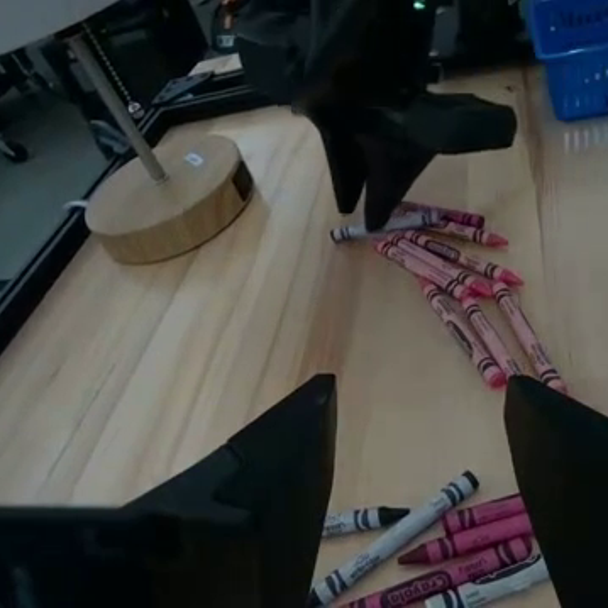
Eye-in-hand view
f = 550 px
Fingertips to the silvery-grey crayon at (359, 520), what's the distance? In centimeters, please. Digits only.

14.7

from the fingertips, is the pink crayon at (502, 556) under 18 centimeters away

Yes

